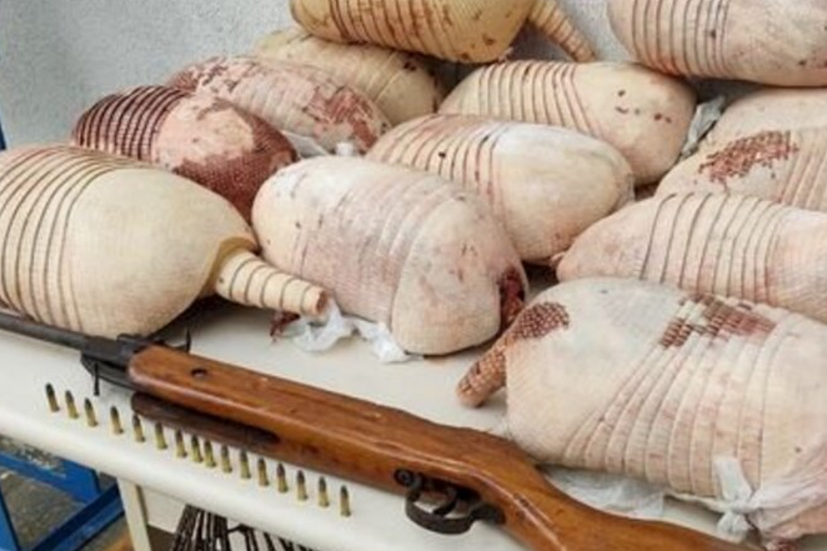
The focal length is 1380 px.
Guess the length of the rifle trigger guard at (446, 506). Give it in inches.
3.1 inches

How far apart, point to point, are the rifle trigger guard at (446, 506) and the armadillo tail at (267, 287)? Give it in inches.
11.3 inches

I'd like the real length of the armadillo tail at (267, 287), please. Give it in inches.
3.8 inches

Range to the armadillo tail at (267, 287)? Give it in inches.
45.4 inches

